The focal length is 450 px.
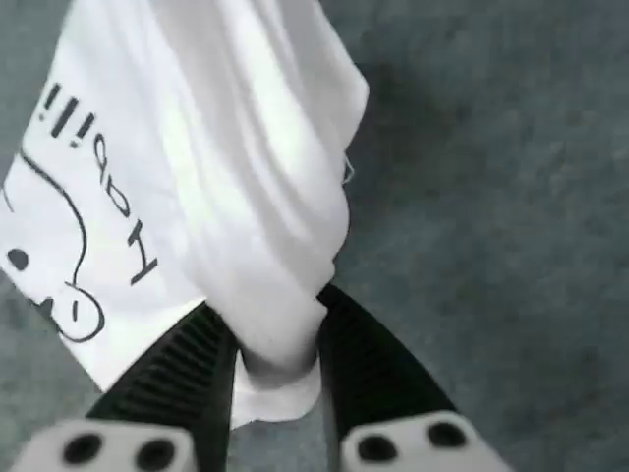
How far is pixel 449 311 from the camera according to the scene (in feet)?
0.64

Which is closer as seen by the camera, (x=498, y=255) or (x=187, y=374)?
(x=187, y=374)

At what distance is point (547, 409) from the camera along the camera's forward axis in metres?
0.20

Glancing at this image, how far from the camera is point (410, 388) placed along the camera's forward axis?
8.9cm

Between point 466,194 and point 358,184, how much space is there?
4.5 centimetres

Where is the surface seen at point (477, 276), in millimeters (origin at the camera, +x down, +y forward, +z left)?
(20, 193, -73)

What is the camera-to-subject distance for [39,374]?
20.6 cm

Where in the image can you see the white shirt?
(198, 177)

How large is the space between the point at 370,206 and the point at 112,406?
0.13m

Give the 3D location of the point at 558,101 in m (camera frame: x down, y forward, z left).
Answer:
(-0.052, 0.182, -0.101)

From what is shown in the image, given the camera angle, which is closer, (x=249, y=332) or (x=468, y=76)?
(x=249, y=332)

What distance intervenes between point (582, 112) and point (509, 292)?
7.9 centimetres

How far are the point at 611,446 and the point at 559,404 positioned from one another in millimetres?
34

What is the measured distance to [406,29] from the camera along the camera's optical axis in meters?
0.18

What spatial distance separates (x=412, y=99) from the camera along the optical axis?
0.604 feet

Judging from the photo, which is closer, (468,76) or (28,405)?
(468,76)

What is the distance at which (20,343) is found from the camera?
20.5 centimetres

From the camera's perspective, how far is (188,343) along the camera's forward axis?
10.2 cm
